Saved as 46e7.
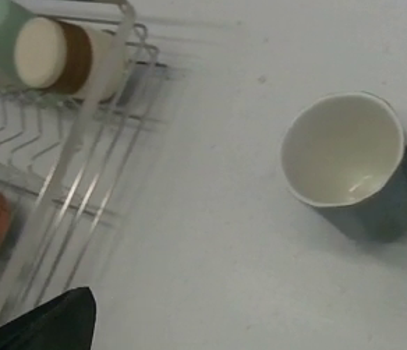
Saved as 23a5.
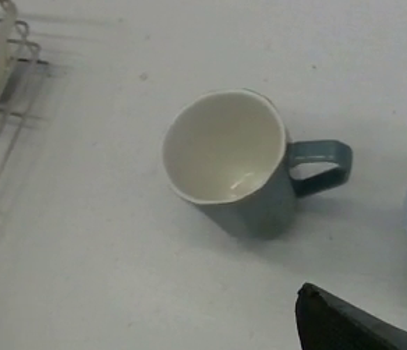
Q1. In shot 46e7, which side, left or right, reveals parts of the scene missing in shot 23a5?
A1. left

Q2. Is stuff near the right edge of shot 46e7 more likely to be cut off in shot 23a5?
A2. no

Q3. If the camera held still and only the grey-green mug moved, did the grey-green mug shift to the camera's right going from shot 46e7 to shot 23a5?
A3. no

